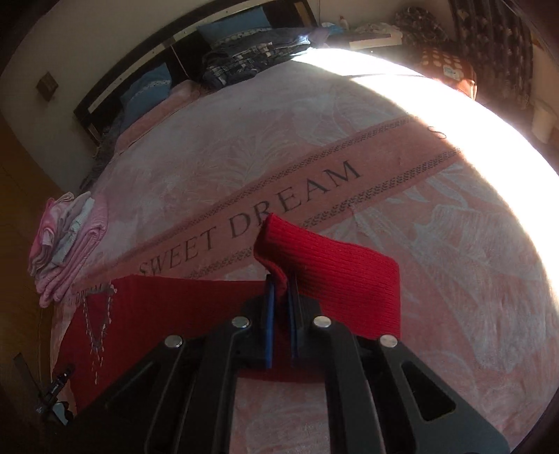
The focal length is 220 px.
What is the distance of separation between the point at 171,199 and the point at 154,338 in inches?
11.59

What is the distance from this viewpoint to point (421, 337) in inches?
5.86

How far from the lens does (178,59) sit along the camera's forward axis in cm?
97.4

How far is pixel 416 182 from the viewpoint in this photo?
0.238 metres

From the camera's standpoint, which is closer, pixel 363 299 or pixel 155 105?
pixel 363 299

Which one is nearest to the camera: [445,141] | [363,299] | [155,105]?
[363,299]

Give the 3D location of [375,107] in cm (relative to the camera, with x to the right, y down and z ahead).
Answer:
(19.3, -24.8, 35.6)

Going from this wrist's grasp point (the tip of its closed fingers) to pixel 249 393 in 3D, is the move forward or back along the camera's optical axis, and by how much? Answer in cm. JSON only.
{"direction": "forward", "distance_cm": 4.4}

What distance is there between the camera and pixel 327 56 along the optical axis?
0.677m

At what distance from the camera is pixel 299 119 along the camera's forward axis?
409 mm

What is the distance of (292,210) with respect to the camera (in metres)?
0.283

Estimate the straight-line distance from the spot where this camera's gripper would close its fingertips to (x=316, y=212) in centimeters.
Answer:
15.5

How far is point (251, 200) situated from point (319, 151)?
137mm

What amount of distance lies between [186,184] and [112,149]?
42.29 inches

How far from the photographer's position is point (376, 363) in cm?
6.0

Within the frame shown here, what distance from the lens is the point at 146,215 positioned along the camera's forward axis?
1.422 ft

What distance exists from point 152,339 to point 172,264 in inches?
4.97

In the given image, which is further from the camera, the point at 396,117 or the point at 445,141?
the point at 396,117

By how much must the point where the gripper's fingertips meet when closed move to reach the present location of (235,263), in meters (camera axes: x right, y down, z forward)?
(-0.059, 0.007, 0.139)

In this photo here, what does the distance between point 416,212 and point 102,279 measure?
63.3 centimetres

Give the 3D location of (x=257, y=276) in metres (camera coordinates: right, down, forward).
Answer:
(-0.027, 0.055, 0.246)

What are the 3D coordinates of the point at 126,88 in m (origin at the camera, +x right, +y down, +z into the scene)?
(-1.107, -1.015, 0.988)

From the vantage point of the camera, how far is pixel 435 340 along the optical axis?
140 millimetres

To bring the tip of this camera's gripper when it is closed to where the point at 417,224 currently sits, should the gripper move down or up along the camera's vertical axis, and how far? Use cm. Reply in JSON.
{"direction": "up", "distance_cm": 4.2}

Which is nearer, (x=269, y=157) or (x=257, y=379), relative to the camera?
(x=257, y=379)

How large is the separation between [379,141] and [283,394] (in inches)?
14.48

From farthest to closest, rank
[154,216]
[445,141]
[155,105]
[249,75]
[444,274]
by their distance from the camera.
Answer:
[155,105] → [249,75] → [154,216] → [445,141] → [444,274]
